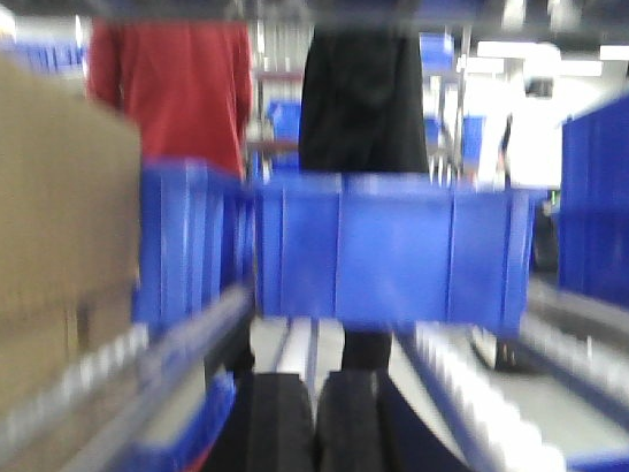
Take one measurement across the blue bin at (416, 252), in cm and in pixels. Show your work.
Actual size: about 31.8 cm
Edge pixels: (258, 247), (528, 256)
Size in the image = sqrt((528 - 258)^2 + (256 - 247)^2) = 270 px
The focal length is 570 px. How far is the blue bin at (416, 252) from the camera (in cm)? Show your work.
Depth = focal length * actual size / size in the image = 570 * 31.8 / 270 = 67.1 cm
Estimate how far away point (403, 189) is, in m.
0.663
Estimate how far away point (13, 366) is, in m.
0.374
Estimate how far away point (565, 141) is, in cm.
91.8
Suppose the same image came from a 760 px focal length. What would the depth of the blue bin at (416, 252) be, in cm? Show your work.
Depth = focal length * actual size / size in the image = 760 * 31.8 / 270 = 89.5 cm
